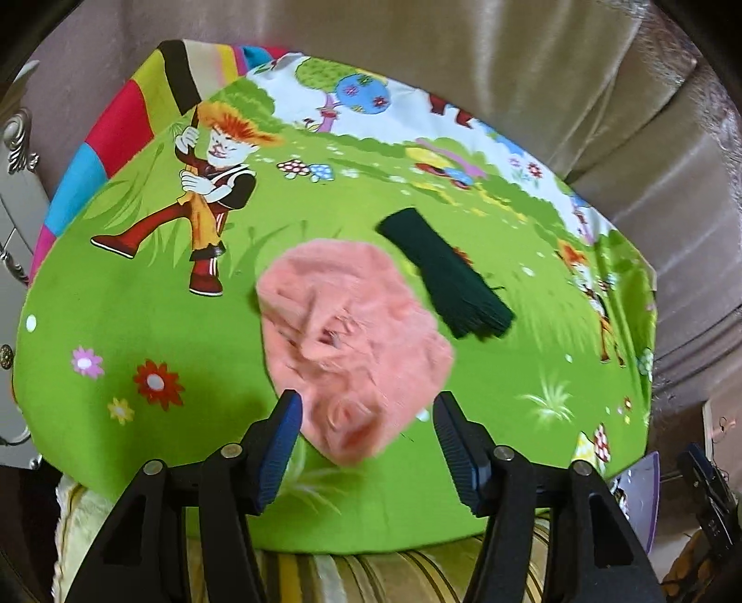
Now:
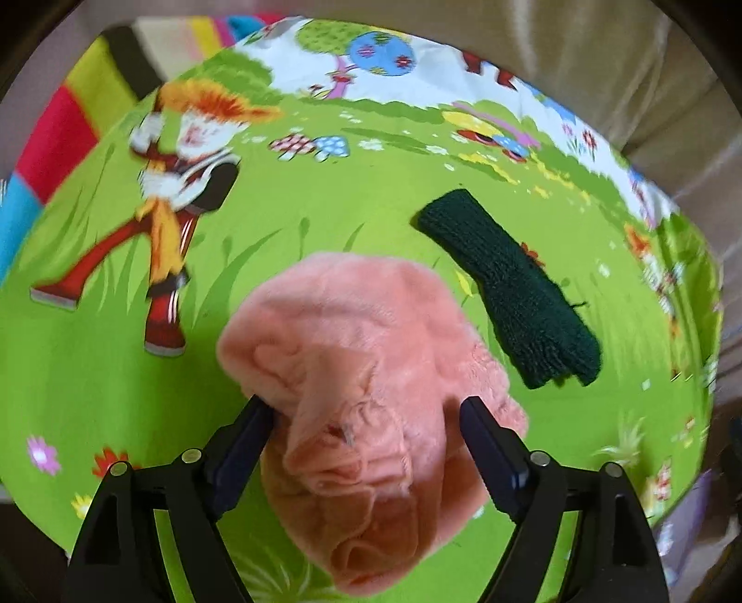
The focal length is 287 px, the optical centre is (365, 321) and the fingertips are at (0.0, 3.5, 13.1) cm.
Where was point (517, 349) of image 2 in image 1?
[444, 307]
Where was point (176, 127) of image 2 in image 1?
[207, 140]
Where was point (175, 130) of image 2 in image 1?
[206, 143]
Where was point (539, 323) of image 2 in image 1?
[460, 293]
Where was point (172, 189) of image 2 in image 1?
[205, 189]
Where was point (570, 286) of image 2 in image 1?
[492, 277]
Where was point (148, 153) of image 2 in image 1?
[186, 158]
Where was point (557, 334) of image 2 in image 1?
[476, 301]
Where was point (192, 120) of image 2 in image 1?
[216, 137]
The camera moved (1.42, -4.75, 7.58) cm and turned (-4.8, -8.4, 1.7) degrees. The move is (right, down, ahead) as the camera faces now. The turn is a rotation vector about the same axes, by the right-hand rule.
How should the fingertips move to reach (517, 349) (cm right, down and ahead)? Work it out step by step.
Match in image 1: (444, 307)
Lens distortion: large, but it mostly cancels out here
With the camera's turn undone = (444, 307) rotated by (4.8, 8.4, -1.7) degrees = (492, 278)
Parallax in y = 278 - 349 = -71 px
Pixels from centre = 278 - 321 = -43 px
Depth = (focal length × move down - pixels from centre × move ahead) / parallax = (287 × (-4.75) - (-43) × 7.58) / (-71) = (-1363.25 - (-325.94)) / (-71) = -1037.31 / (-71) = 14.6 cm
Right of the camera ≈ 8.6 cm
Down from the camera ≈ 1.6 cm
From the fingertips = (right, down, depth) - fingertips = (8.6, 1.6, 14.6) - (0.0, 3.5, 13.1) = (8.6, -1.9, 1.5) cm
If I closed now, would that point be between the fingertips? no
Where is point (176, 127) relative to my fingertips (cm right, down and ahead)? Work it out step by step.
Match in image 1: (207, 140)
Lens distortion: too large to triangulate
Depth by eye ≈ 15.8 cm
Right of the camera ≈ -15.8 cm
Down from the camera ≈ -16.2 cm
From the fingertips = (right, down, depth) - fingertips = (-15.8, -16.2, 15.8) - (0.0, 3.5, 13.1) = (-15.8, -19.7, 2.7) cm
If I closed now, would that point be between the fingertips? no
